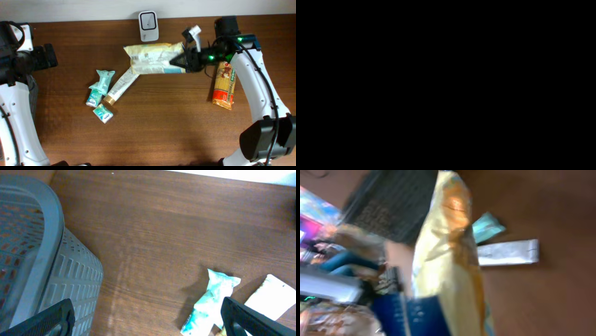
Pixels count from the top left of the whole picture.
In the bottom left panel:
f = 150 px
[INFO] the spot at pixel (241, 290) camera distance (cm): 38.5
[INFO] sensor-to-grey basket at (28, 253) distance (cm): 41.0
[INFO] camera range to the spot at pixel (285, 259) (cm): 39.6
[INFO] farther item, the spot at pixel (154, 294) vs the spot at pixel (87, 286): spot at pixel (154, 294)
